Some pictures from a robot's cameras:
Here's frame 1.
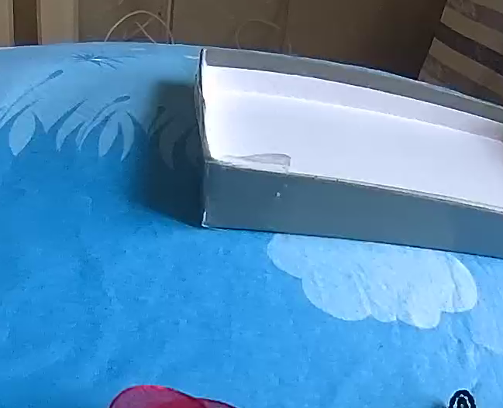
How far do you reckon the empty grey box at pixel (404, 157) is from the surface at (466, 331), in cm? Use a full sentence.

The surface at (466, 331) lies at a distance from the empty grey box at pixel (404, 157) of about 14.4 centimeters.

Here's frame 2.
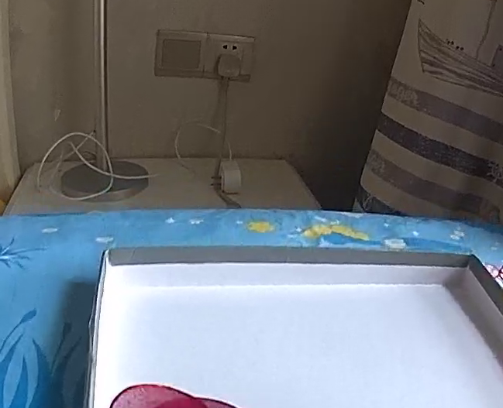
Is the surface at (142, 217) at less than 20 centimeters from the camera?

No

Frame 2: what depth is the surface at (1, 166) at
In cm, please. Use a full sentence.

The distance between the lens and the surface at (1, 166) is 78.0 centimeters.

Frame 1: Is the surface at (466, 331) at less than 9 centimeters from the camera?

No

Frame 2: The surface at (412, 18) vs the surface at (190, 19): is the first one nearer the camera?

Yes

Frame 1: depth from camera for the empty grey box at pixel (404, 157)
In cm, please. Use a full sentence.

The image puts the empty grey box at pixel (404, 157) at a depth of 30.4 centimeters.

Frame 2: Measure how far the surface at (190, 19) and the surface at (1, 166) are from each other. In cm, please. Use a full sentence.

The surface at (190, 19) and the surface at (1, 166) sit about 42.5 centimeters from each other.

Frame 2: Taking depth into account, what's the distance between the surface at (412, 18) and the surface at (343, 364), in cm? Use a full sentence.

A straight line from the surface at (412, 18) to the surface at (343, 364) would be 59.1 centimeters long.

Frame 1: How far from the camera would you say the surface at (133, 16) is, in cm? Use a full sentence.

The camera sees the surface at (133, 16) at a depth of 77.8 centimeters.

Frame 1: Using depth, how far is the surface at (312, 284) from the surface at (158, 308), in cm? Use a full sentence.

The distance from the surface at (312, 284) to the surface at (158, 308) is 6.4 centimeters.

